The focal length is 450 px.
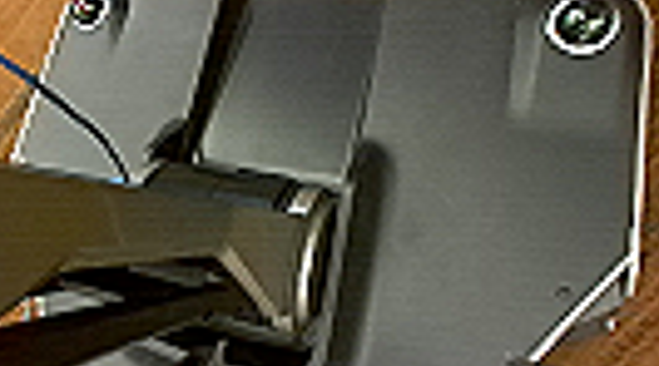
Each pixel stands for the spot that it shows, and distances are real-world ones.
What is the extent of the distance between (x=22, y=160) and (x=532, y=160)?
55.3cm

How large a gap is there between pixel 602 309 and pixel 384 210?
182 mm

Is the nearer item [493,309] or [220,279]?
[220,279]

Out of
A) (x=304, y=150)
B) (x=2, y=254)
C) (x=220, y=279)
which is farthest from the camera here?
(x=304, y=150)

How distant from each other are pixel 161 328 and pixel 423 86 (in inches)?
12.35

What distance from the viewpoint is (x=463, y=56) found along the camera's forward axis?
419 mm

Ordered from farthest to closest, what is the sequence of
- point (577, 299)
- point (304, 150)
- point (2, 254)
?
point (304, 150)
point (577, 299)
point (2, 254)

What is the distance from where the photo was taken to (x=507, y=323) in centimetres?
37.2

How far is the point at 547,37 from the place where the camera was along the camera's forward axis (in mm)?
404

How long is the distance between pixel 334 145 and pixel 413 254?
136 millimetres

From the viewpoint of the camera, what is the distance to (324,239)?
1.146 ft

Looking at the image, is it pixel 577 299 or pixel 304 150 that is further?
pixel 304 150

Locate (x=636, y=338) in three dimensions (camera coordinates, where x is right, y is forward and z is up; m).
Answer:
(0.396, 0.609, -0.202)

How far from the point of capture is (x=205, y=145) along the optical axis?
495mm

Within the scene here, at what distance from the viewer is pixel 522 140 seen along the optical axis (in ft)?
1.304

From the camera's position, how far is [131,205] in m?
0.164

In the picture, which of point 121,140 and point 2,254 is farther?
point 121,140

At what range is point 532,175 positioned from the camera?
391mm

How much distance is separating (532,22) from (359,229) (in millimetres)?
245

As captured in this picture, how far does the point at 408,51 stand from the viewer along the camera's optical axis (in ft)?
1.413

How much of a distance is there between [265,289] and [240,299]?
0.025 metres

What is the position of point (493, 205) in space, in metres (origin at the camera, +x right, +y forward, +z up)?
(0.139, 0.392, -0.019)

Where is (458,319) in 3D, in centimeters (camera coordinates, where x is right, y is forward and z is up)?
(10.6, 37.9, -11.2)
